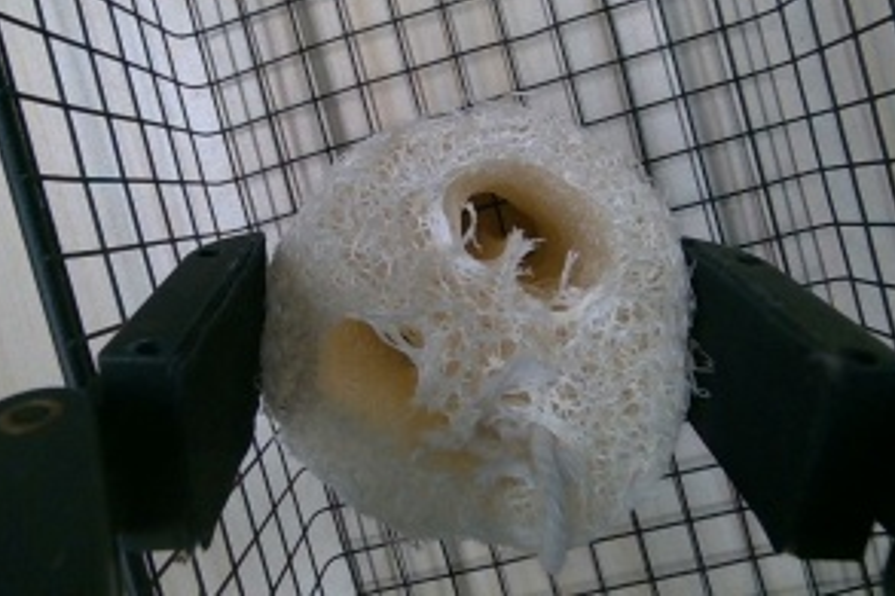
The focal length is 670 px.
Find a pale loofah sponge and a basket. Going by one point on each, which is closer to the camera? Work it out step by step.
Pale loofah sponge: at (478, 386), depth ~ 7.9 cm
Basket: at (774, 19), depth ~ 16.1 cm
Compare the depths: 7.9 < 16.1
Answer: pale loofah sponge
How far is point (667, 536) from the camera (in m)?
0.172
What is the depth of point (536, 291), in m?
0.084
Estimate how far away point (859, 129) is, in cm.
16.0
